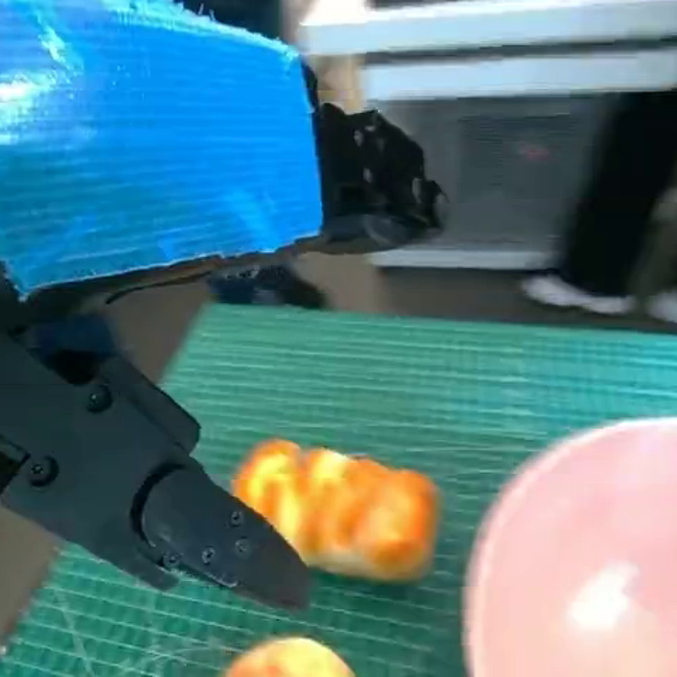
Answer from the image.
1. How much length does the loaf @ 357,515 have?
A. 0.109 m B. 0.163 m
A. 0.109 m
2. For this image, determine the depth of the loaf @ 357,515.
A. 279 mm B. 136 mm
A. 279 mm
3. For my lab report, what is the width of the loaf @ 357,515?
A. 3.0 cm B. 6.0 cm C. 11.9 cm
B. 6.0 cm
